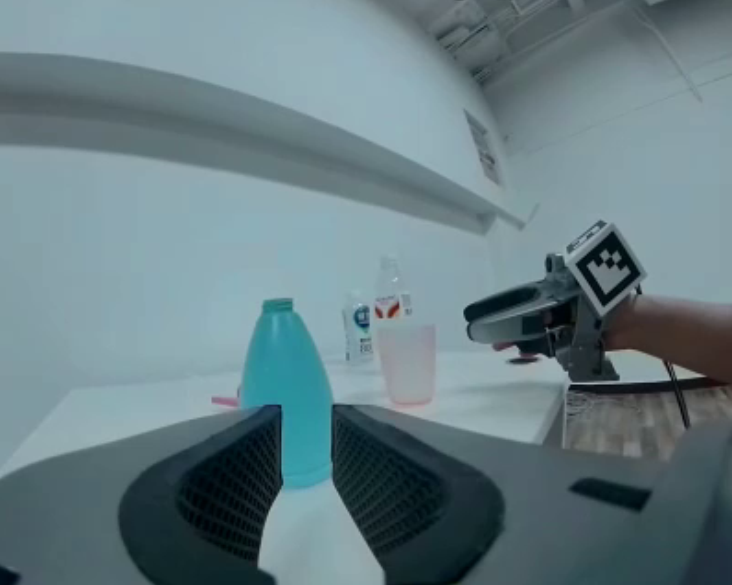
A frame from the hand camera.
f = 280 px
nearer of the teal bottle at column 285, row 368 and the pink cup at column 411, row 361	the teal bottle
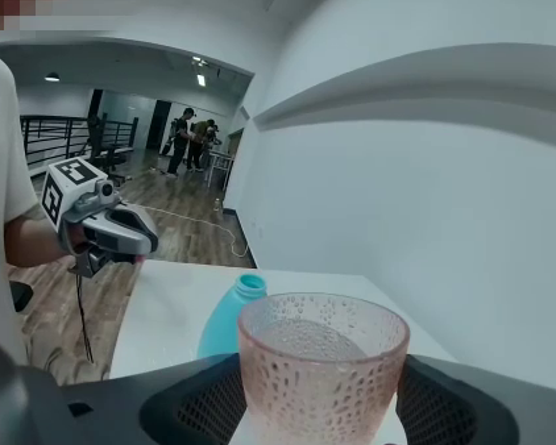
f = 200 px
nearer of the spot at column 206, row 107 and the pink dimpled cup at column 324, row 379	the pink dimpled cup at column 324, row 379
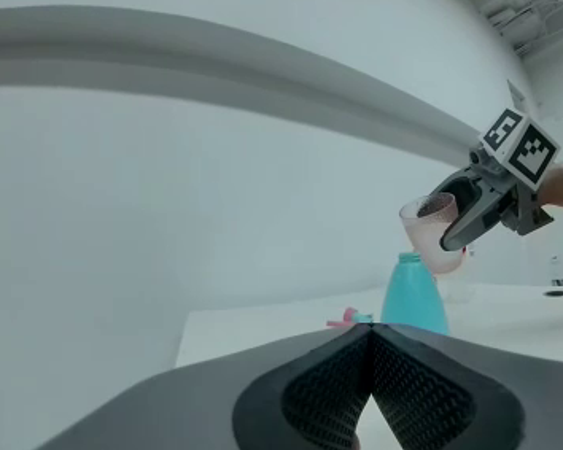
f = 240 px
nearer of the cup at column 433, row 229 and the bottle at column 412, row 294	the bottle
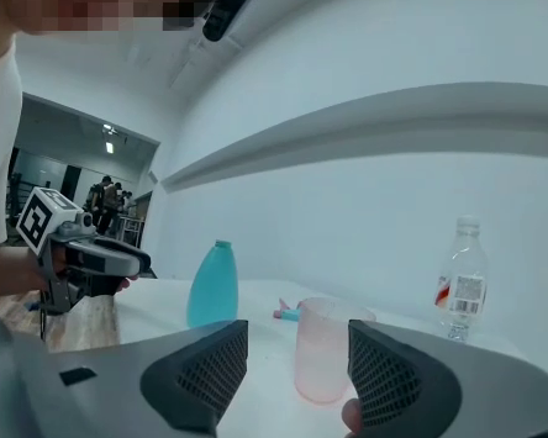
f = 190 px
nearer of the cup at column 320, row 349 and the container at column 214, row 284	the cup
